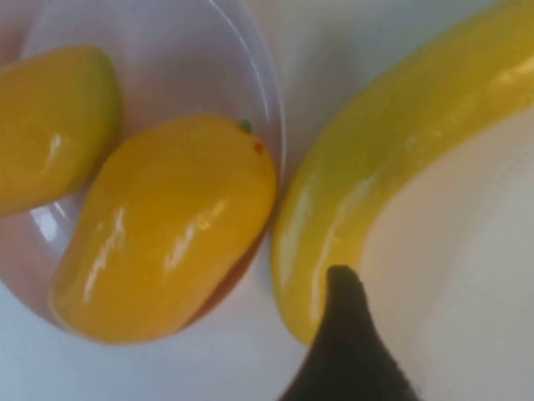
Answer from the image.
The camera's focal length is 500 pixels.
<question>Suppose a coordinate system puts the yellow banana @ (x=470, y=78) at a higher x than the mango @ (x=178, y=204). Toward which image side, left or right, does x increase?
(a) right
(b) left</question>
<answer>a</answer>
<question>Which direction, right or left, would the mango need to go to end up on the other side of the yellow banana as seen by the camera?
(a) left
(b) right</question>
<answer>b</answer>
